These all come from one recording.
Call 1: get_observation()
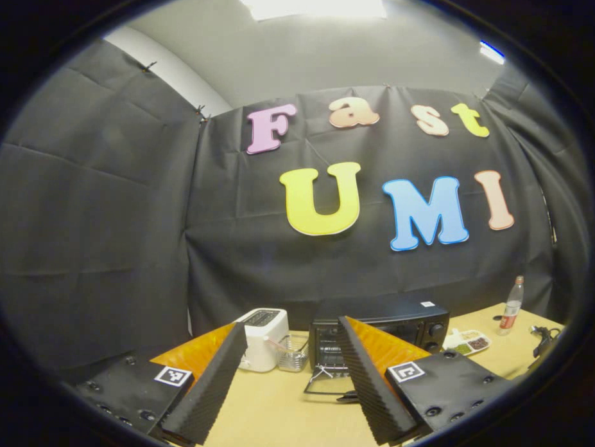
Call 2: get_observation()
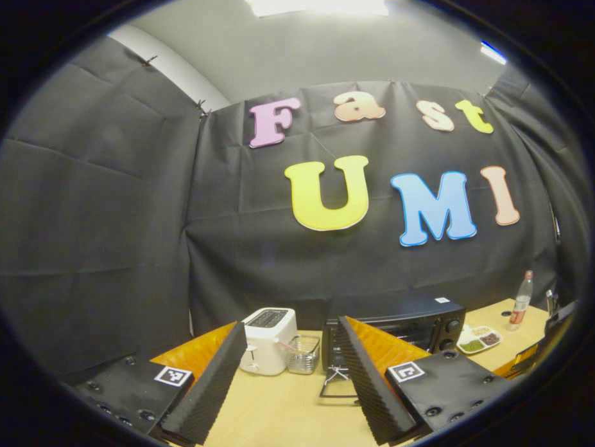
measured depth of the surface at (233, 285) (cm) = 84.8
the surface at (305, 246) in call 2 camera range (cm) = 79.2
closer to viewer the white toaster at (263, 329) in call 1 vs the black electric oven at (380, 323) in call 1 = black electric oven
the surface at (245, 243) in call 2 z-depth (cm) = 84.3
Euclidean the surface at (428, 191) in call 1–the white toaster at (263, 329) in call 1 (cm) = 83.3
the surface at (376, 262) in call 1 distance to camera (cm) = 73.5
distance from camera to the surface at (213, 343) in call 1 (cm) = 10.1
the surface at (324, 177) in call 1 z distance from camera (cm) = 86.6
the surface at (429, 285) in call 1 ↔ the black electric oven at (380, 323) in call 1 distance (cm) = 41.2
